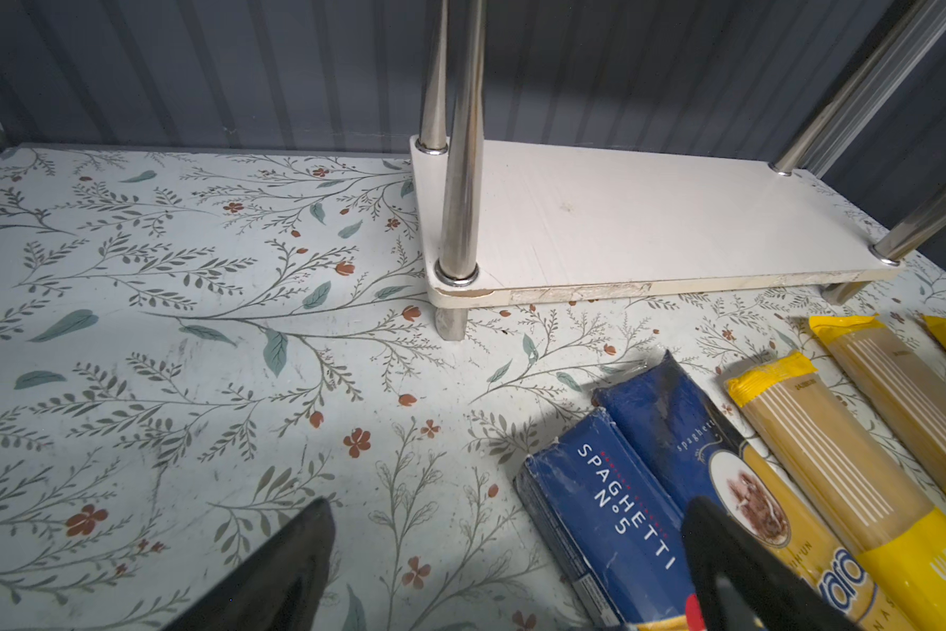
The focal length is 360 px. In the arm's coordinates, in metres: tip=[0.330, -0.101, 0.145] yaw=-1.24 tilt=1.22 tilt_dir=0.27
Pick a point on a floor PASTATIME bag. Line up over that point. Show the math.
Floor PASTATIME bag: at (887, 521)
Where the gripper would land: (465, 595)
Error right in the image ≈ 0.274 m
Error up in the image ≈ 0.037 m
Image right, in the arm's axes = (cos(yaw), sin(yaw)) = (cos(-1.24), sin(-1.24)) = (0.325, -0.946)
Image up, in the arm's axes = (-sin(yaw), cos(yaw)) = (0.946, 0.325)
Move = error right × image right + error up × image up = 0.274 × (0.325, -0.946) + 0.037 × (0.946, 0.325) = (0.124, -0.247) m
Target = tip + move = (0.330, -0.101) + (0.124, -0.247) = (0.454, -0.348) m
Distance to move = √(0.124² + (-0.247)²) = 0.276 m
Lined up before moving (within 0.02 m)? 0.276 ≥ 0.02, so no
